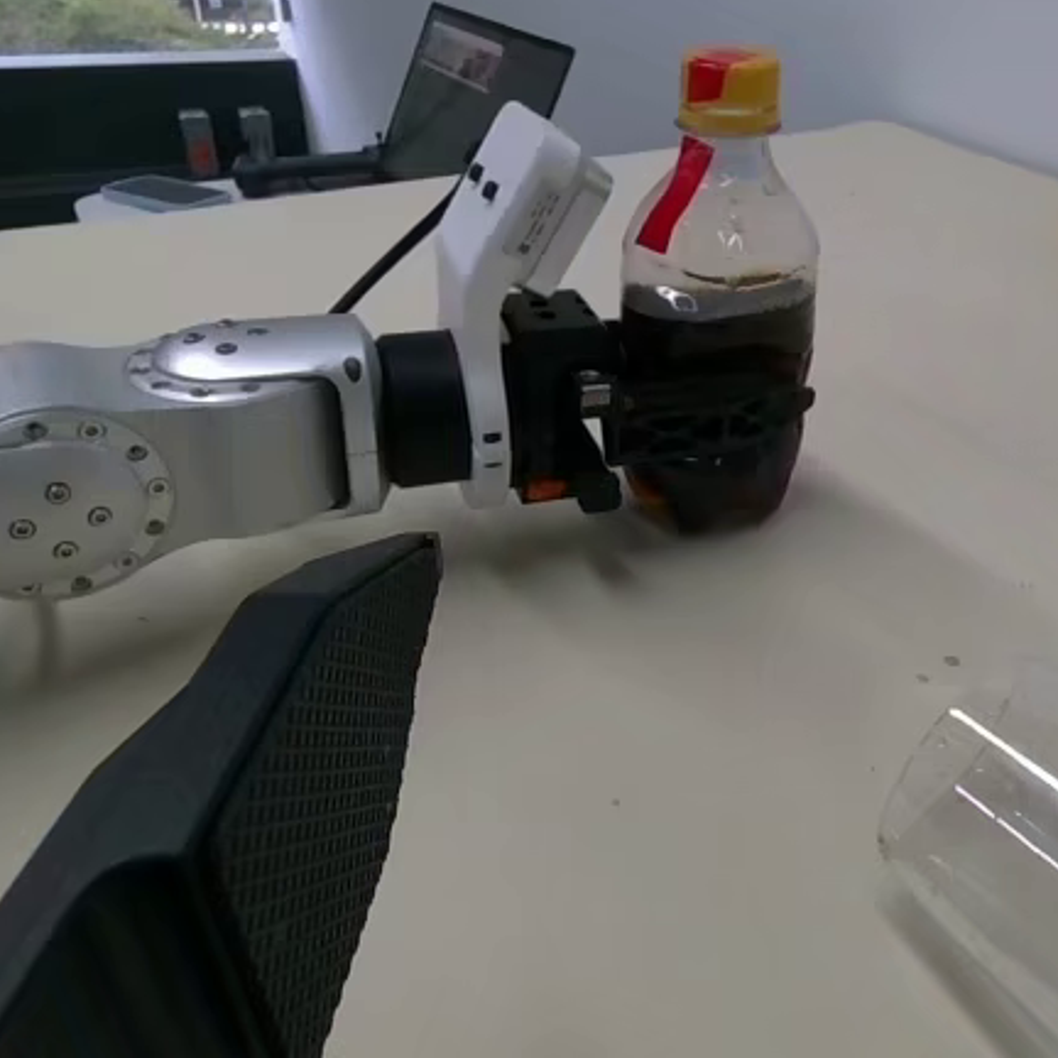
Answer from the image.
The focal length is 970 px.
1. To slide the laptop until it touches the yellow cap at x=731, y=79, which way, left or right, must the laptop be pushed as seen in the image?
right
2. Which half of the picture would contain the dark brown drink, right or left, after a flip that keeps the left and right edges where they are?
right
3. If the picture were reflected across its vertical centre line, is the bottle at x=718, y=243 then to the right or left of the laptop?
left
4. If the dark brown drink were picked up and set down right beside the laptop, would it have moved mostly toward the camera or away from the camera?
away from the camera
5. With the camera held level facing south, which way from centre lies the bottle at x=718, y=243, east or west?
west
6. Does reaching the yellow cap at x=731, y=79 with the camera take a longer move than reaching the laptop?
no
